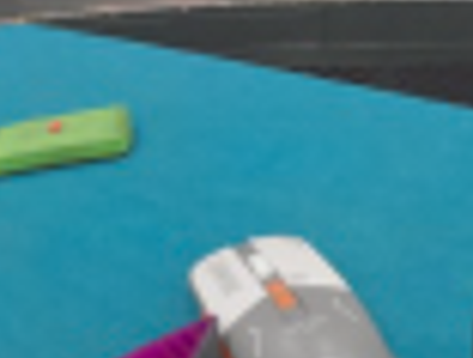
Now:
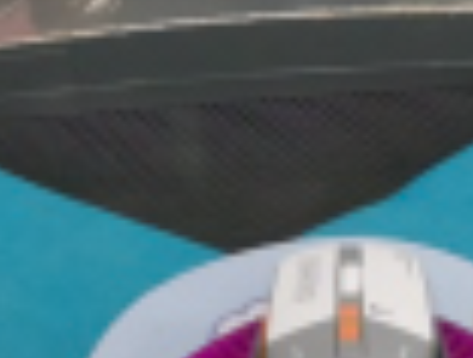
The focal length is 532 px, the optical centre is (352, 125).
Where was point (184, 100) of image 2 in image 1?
[413, 59]
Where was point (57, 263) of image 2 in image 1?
[463, 127]
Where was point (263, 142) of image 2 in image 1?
[466, 98]
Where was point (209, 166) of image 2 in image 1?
hidden
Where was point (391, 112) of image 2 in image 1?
out of view
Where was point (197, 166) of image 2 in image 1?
hidden
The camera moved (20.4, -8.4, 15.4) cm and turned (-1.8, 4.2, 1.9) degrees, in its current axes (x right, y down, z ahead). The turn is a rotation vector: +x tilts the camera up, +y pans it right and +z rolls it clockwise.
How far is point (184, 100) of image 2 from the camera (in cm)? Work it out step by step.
In image 1: (413, 59)
Lens distortion: too large to triangulate
Depth ≈ 54.5 cm
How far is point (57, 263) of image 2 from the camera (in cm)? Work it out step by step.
In image 1: (463, 127)
Lens distortion: too large to triangulate
Depth ≈ 23.5 cm
